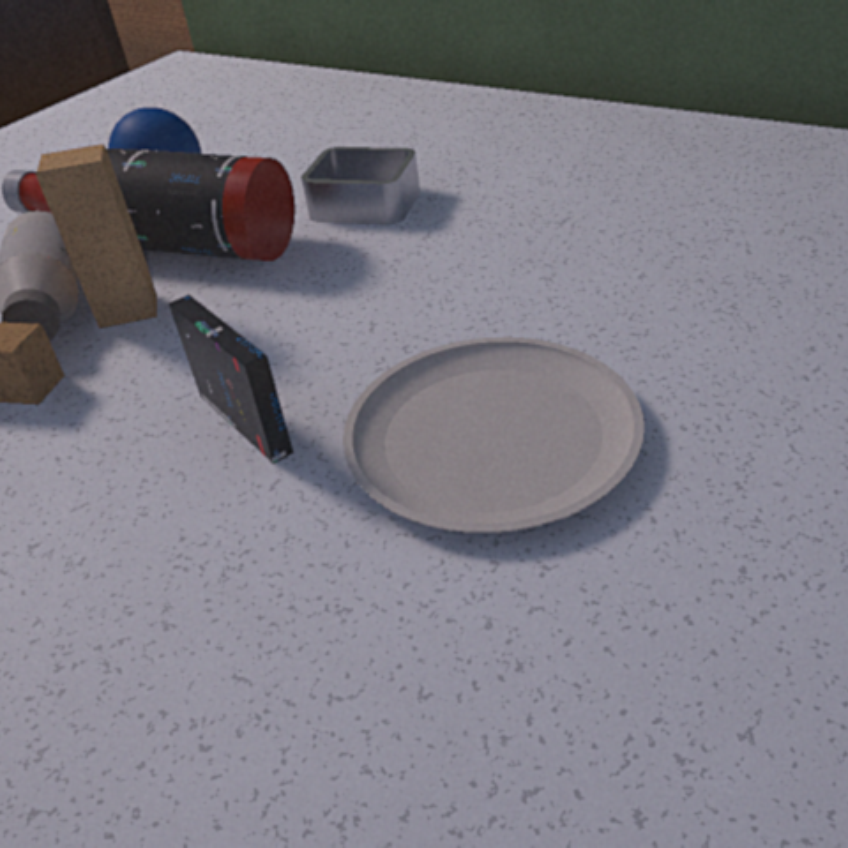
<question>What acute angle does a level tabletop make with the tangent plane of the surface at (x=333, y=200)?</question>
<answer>90 degrees.</answer>
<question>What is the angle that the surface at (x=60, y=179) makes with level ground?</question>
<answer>89 degrees.</answer>
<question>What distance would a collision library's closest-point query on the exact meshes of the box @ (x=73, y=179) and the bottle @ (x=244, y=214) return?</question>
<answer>2.9 cm.</answer>
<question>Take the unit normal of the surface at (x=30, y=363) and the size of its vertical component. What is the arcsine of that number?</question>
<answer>0 degrees.</answer>
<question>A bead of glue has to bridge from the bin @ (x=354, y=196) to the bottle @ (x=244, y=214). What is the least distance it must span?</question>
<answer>1.6 cm.</answer>
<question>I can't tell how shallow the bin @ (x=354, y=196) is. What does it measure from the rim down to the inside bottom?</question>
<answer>2.5 cm.</answer>
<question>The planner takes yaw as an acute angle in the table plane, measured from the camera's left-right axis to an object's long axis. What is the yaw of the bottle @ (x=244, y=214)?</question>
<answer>19 degrees.</answer>
